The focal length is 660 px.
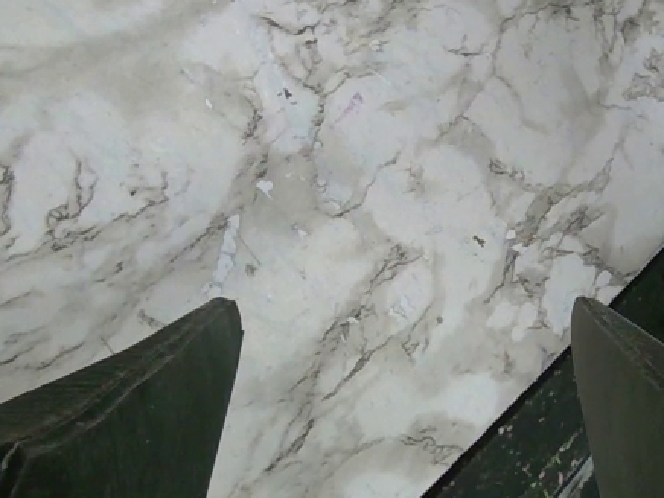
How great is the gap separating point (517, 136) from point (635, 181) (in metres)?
0.123

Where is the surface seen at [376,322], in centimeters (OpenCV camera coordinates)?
(2.4, 3.6, 33.3)

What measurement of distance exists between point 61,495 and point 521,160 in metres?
0.354

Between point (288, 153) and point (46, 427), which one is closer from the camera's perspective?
point (46, 427)

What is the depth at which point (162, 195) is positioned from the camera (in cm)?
28.5

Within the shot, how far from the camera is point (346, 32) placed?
0.336 metres

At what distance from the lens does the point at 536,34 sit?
0.408 meters

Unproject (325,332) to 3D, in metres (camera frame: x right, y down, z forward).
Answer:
(-0.002, 0.039, 0.318)

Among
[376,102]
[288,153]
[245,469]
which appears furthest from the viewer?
[376,102]

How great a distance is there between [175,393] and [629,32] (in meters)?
0.464

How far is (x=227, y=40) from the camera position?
0.304 metres

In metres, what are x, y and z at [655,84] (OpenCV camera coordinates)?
(0.249, -0.127, 0.473)

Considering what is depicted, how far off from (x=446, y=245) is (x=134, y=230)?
162 mm

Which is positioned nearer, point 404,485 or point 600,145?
point 404,485

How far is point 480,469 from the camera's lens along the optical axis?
0.361 metres

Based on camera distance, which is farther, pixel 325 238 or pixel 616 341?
pixel 325 238

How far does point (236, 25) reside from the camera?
30.7 cm

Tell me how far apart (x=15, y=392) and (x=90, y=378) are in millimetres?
174

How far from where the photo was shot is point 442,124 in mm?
363

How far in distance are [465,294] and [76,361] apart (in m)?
0.196

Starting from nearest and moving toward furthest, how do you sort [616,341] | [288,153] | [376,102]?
[616,341] → [288,153] → [376,102]

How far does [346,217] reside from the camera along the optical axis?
0.329 metres

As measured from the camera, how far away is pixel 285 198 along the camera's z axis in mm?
313
